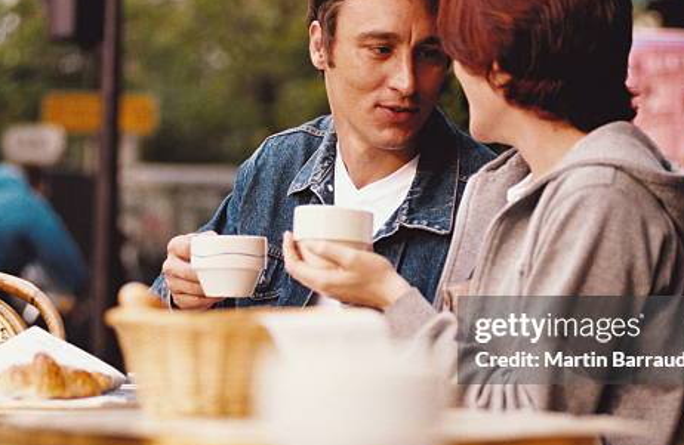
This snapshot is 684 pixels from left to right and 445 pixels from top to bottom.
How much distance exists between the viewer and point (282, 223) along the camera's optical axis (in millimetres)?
3795

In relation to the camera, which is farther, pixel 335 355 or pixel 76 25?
pixel 76 25

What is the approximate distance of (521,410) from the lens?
8.06 feet

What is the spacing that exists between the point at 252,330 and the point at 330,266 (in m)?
0.63

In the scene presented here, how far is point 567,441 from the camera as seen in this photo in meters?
1.88

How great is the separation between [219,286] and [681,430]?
2.67 feet

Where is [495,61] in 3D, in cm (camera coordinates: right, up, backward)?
(25, 27, -275)

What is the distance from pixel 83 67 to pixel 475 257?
2351 cm

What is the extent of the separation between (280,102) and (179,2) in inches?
132

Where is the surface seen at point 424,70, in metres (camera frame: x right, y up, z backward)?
(0.17, 0.32, -3.55)

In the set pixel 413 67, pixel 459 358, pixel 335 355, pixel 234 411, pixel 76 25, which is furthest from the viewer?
pixel 76 25

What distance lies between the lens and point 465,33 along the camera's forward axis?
2.73 metres

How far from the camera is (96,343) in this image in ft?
30.9

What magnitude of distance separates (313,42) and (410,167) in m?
0.41

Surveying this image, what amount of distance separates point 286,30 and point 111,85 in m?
17.7

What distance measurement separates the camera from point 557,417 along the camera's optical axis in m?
2.10

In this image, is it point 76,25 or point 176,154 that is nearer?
point 76,25

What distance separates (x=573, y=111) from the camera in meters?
2.79

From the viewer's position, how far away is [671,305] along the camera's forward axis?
2.65 m

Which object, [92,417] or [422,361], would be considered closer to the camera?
[422,361]

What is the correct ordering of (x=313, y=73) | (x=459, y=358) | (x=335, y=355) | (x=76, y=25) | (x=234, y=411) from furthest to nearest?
(x=313, y=73) → (x=76, y=25) → (x=459, y=358) → (x=234, y=411) → (x=335, y=355)

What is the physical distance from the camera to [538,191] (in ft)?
8.73

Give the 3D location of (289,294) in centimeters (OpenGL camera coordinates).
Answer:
(-11, -16, -360)
